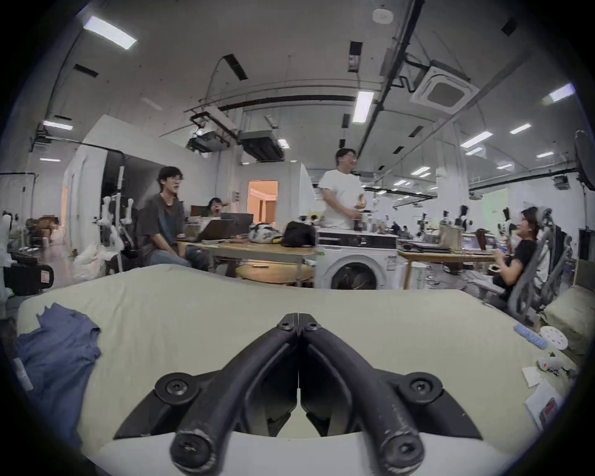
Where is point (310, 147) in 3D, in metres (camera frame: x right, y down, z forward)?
(0.639, -4.415, 7.831)

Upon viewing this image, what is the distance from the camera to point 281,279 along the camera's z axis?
1375 mm

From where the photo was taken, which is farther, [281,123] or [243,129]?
[281,123]

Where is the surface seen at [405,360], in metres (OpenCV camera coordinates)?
(0.270, 0.307, 0.318)

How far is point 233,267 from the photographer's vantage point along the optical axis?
1.64m

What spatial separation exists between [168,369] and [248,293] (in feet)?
1.73

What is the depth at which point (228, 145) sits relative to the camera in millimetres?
5269

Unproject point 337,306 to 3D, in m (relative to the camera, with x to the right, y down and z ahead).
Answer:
(0.165, 0.282, 0.677)

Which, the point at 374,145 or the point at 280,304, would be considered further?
the point at 374,145

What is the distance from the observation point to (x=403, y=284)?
1.16 metres

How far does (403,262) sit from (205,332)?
1291 millimetres

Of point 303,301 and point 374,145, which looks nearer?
point 303,301

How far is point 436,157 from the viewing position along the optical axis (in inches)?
198.33

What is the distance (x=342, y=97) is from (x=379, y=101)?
0.82 m

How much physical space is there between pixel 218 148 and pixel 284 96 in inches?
126.49

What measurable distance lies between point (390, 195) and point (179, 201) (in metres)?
8.35

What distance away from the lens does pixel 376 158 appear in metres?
7.71

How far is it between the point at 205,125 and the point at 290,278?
5557 millimetres

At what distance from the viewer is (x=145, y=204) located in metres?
1.14

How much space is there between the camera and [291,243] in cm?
114.0

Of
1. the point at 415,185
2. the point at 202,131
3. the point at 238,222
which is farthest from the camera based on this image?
the point at 415,185

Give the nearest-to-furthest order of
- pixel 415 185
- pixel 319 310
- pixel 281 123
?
pixel 319 310 < pixel 281 123 < pixel 415 185

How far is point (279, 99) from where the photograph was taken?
311.7cm
